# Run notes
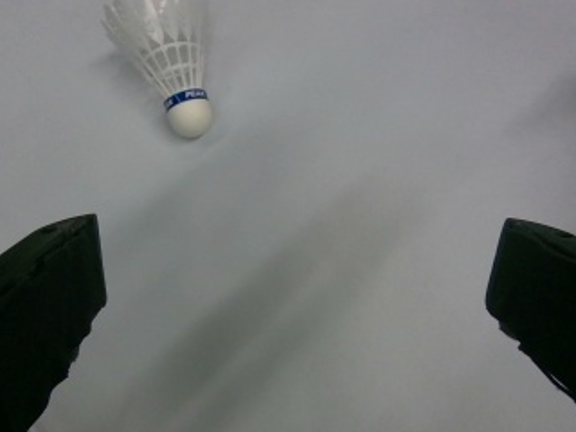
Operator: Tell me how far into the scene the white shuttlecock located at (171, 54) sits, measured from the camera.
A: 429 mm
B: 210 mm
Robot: B
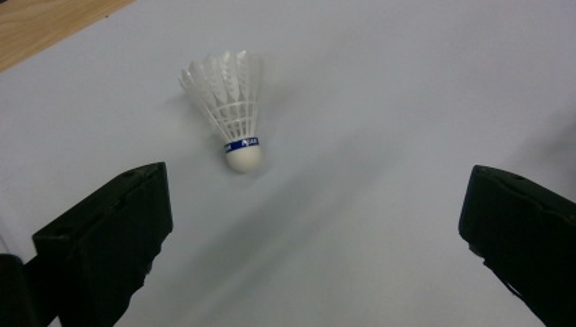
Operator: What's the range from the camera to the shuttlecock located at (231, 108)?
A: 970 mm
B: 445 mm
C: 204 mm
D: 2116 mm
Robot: C
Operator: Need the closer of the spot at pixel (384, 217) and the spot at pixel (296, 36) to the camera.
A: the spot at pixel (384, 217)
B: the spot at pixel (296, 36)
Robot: A
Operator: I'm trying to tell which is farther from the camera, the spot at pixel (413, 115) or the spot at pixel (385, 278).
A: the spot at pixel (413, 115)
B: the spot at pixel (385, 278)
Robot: A
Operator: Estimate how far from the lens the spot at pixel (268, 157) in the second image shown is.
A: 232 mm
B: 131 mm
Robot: A
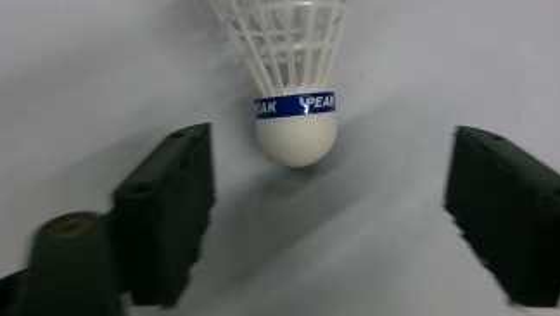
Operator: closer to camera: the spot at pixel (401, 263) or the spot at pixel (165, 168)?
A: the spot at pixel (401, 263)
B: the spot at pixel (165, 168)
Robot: B
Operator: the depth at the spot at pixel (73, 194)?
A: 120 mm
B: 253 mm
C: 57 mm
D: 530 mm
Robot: A
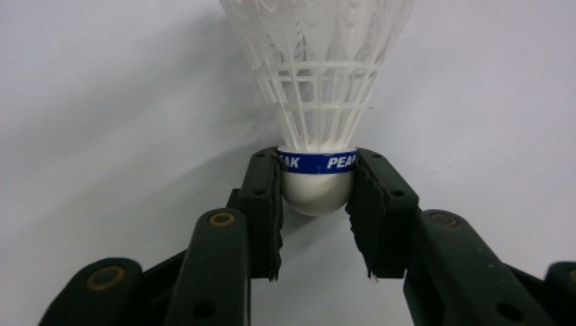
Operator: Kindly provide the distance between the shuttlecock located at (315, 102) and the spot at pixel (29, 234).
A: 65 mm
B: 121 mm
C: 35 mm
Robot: B
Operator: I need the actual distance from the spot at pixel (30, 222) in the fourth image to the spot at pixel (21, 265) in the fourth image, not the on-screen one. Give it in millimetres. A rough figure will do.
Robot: 16 mm
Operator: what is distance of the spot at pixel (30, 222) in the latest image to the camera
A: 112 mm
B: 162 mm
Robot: A
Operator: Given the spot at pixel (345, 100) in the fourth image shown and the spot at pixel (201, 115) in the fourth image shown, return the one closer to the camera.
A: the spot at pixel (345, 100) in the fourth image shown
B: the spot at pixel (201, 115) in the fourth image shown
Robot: A
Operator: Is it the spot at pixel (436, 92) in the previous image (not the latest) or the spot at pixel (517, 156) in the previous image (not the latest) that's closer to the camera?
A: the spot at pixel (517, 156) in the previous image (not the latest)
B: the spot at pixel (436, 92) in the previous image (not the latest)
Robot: A
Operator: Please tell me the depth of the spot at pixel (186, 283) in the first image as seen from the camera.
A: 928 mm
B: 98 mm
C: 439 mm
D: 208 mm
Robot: D
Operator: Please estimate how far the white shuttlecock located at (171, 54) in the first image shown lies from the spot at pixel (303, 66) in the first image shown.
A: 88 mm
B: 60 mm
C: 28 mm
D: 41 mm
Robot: A
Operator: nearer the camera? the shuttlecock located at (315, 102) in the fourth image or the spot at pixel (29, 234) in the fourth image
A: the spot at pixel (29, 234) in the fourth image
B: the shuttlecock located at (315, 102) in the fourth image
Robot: B
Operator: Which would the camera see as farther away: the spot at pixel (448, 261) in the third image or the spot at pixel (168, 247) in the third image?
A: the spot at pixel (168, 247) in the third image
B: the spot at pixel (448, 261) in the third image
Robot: B
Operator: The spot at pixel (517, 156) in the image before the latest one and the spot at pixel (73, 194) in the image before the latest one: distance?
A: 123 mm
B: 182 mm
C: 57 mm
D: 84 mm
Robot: A
